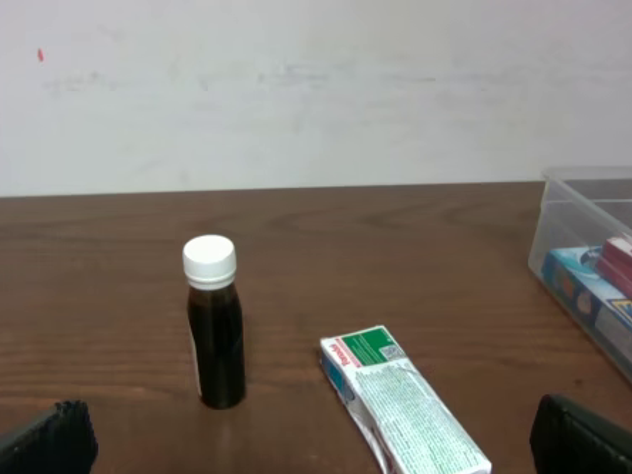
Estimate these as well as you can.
Input: Kindly provide the distance between the small dark bottle seen at (208, 254) and the box seen at (436, 467). Report lengths in mm.
Output: about 167 millimetres
Input: Grasp planning: width of the small dark bottle? Report lengths in mm.
Output: about 30 millimetres
Input: Range to the small dark bottle? Report lengths in mm.
Output: about 258 millimetres
